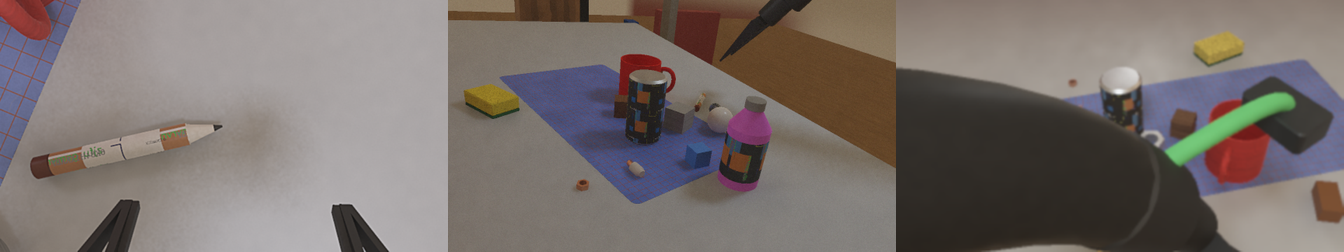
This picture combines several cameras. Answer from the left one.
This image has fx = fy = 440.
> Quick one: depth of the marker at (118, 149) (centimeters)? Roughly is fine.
Somewhere near 25 centimeters.
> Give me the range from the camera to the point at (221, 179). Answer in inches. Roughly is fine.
Close to 10 inches.
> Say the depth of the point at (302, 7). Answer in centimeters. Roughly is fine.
Roughly 27 centimeters from the viewpoint.
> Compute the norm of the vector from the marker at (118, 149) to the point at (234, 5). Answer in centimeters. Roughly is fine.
Looks like 11 centimeters.
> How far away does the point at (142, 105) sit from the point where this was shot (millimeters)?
Its depth is about 266 millimeters.
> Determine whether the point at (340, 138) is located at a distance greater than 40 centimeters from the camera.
no
